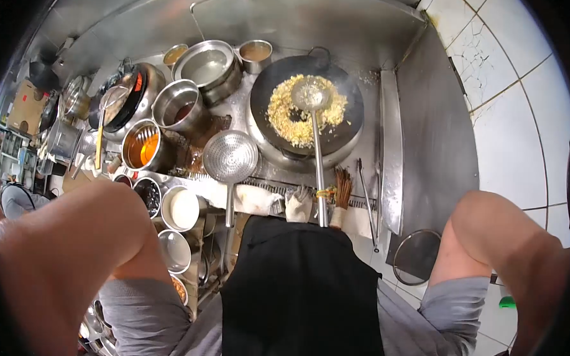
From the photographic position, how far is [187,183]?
77.8 centimetres

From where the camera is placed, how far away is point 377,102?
2.888 feet

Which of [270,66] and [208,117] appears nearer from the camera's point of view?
[270,66]

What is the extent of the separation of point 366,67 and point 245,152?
32.51 inches

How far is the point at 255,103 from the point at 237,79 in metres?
0.325

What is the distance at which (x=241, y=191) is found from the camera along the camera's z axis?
2.508 ft

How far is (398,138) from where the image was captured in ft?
2.598

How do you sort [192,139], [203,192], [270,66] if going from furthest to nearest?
[192,139]
[203,192]
[270,66]

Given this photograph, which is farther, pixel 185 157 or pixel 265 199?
pixel 185 157

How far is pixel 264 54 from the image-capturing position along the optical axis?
2.762 ft

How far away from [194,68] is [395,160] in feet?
3.820

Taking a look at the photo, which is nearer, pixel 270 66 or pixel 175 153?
pixel 270 66

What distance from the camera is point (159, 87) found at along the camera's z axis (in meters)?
0.814

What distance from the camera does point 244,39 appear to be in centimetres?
90.3

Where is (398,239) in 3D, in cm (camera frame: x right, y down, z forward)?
(48.4, 25.9, 70.7)

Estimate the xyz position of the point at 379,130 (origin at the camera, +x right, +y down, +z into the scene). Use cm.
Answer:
(45.9, -23.4, 85.8)

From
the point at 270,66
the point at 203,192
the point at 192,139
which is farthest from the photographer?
the point at 192,139

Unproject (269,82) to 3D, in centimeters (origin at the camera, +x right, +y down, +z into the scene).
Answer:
(-6.1, -38.5, 71.9)

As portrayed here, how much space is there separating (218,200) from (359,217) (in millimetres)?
583

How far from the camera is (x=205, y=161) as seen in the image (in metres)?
0.777

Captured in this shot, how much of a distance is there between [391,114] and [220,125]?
2.717 ft

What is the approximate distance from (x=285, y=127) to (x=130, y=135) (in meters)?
0.696

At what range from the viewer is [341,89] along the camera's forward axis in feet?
2.397
